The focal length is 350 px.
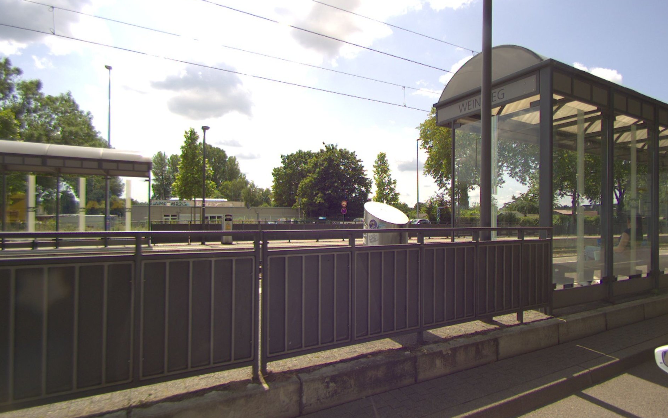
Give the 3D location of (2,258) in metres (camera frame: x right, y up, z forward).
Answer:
(-8.39, -1.20, 8.81)

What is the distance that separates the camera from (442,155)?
37.5 meters

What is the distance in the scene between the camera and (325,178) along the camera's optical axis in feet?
203

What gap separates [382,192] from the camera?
1465 inches

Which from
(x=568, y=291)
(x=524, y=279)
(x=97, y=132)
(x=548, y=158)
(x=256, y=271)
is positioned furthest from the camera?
(x=97, y=132)

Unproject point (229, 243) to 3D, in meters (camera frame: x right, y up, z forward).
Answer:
(-3.84, -1.22, 12.82)

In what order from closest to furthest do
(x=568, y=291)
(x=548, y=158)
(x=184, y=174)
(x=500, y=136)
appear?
1. (x=548, y=158)
2. (x=568, y=291)
3. (x=500, y=136)
4. (x=184, y=174)

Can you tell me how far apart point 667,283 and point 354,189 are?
192 feet

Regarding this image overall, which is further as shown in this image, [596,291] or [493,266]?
[596,291]

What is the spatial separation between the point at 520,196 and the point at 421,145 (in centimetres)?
4090

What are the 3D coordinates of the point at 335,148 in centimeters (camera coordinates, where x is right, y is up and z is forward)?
(27, 1140, 6796)

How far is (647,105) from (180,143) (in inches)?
1196

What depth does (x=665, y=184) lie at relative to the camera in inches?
980

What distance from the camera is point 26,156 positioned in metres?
10.2

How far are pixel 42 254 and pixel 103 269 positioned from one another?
1.72 meters

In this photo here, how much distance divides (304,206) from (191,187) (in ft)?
105

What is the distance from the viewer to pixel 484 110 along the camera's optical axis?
3.67m

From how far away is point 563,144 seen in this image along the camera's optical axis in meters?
7.32

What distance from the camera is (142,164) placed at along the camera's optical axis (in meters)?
11.6

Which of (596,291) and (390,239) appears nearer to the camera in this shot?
(390,239)

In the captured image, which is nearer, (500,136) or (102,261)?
(500,136)

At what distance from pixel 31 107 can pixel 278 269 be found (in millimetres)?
40060

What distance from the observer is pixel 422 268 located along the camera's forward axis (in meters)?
3.01
